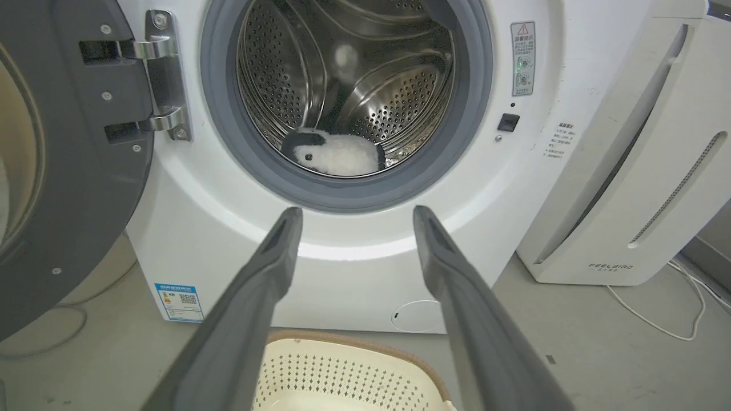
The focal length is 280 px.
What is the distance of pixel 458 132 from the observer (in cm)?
36.4

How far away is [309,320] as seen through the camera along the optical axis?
54.2 cm

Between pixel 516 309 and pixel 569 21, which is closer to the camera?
pixel 569 21

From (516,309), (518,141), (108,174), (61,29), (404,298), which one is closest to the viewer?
(61,29)

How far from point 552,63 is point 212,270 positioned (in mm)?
557

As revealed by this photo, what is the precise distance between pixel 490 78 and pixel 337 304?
435mm

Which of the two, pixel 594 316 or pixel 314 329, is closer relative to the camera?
pixel 314 329

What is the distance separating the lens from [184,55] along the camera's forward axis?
0.302 meters

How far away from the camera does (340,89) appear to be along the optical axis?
27.44 inches

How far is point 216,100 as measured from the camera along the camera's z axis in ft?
1.080

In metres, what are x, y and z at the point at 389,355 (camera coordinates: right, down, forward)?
(0.040, 0.239, 0.423)

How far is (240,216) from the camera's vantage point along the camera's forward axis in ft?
1.372

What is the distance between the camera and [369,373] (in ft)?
1.457

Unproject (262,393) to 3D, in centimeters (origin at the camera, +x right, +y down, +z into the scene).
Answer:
(-16.1, 31.3, 44.1)

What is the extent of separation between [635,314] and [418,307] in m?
0.718

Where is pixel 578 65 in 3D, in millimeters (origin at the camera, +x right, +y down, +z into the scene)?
(244, -150, 304)

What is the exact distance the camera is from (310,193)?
0.409 meters

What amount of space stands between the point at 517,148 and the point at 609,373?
628 mm

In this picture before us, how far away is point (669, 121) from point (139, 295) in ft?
3.774

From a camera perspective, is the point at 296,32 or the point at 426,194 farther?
the point at 296,32

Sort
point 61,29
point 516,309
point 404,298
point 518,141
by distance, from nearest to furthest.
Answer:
point 61,29, point 518,141, point 404,298, point 516,309

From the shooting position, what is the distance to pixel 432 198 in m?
0.420

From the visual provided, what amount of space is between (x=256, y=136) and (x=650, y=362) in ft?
3.344
